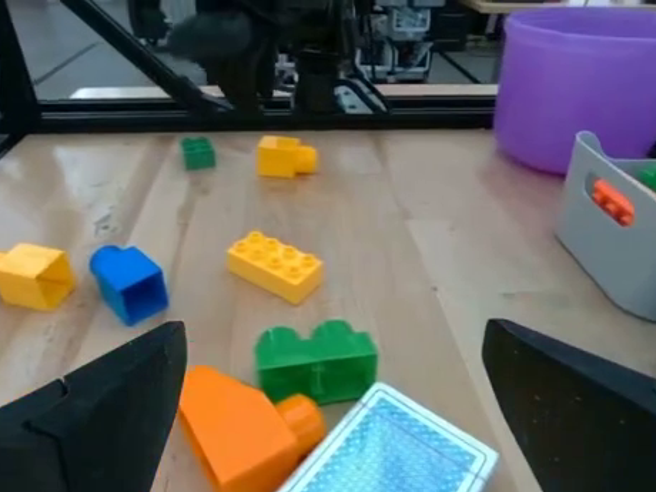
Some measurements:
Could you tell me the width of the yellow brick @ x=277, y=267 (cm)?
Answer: Close to 3.7 centimeters.
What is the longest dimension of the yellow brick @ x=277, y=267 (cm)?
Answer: Estimated 7.0 centimeters.
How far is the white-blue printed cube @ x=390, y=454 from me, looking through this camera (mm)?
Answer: Depth: 211 millimeters.
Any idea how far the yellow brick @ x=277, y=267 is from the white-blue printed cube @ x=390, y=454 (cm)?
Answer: Just about 14.5 centimeters.
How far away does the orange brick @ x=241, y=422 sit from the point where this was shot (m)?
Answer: Close to 0.208 meters.
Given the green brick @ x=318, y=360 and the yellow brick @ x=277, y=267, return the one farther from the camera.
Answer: It would be the yellow brick.
